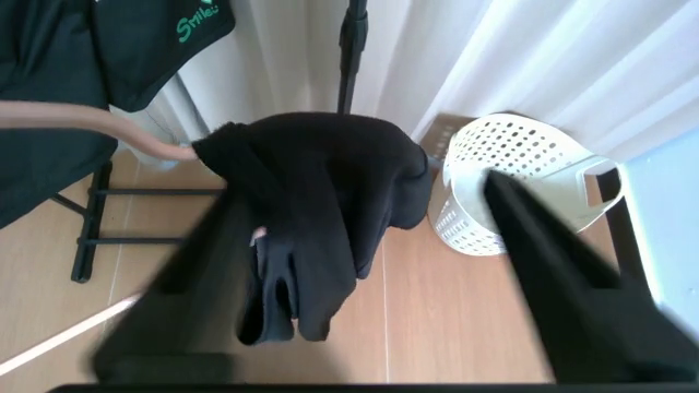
[request] Estimate the camera's range to the surface at (x=75, y=62). (in cm)
[reply] 44.6 centimeters
[request] Please determine how far apart the surface at (x=75, y=62) and the surface at (x=39, y=302) are. (in cm)
[reply] 93.8 centimeters
[request] Is the separation between the surface at (x=200, y=109) and the camera under 200 centimeters? Write 1 for yes and 0 for no.
[reply] 1
[request] Tell me the distance from the viewpoint to the surface at (x=280, y=349). (in cm)
[reply] 107.4 centimeters
